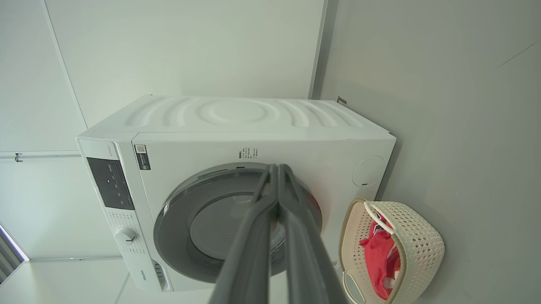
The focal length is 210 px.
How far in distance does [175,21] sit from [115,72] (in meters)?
0.315

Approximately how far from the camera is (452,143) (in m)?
0.352

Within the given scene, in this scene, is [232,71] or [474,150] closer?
[474,150]

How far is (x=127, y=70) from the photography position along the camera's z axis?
80.7 cm

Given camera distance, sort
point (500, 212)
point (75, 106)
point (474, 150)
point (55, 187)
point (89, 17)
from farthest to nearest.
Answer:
point (55, 187) > point (75, 106) > point (89, 17) > point (474, 150) > point (500, 212)

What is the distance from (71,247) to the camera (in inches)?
44.64

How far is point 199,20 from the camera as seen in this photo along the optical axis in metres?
0.782

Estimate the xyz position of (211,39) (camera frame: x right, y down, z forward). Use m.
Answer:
(-0.229, -0.440, 0.816)

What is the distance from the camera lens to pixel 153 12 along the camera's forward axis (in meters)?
0.736

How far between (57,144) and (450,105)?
1.385 meters

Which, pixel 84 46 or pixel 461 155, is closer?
pixel 461 155

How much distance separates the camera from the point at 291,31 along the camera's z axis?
847mm

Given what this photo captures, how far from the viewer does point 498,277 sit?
27.5 cm

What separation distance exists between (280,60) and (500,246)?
33.35 inches

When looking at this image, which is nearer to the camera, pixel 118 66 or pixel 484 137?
pixel 484 137

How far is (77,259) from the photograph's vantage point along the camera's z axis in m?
1.160

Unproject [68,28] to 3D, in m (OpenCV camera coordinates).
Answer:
(-0.735, -0.445, 0.717)

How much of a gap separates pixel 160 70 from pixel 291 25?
559 mm

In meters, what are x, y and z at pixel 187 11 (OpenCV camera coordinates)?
(-0.304, -0.515, 0.758)

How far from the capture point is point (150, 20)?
2.448 feet

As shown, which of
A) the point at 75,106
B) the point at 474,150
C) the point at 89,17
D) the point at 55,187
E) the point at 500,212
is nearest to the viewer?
the point at 500,212

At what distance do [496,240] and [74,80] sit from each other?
1294 mm

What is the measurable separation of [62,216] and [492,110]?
1.668 meters
